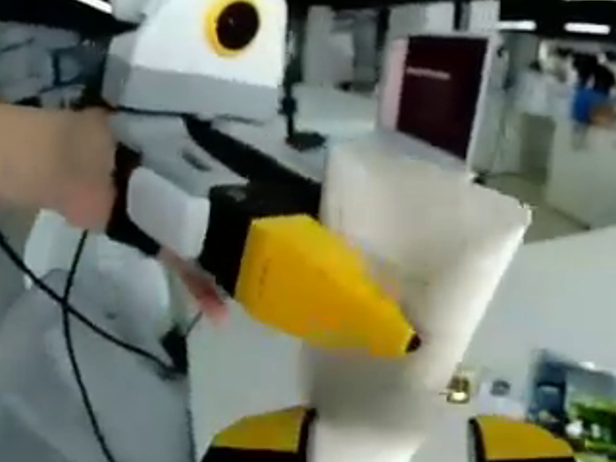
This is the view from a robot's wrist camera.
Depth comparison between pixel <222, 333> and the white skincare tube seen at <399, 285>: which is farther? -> The farther one is pixel <222, 333>.
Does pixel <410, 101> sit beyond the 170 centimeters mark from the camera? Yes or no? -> no
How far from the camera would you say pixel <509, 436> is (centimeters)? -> It's roughly 8.5 centimeters from the lens.
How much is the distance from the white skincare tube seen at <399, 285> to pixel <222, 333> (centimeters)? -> It's about 44.6 centimeters.
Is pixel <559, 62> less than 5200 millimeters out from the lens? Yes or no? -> yes
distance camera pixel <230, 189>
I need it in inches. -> Close to 4.8 inches.
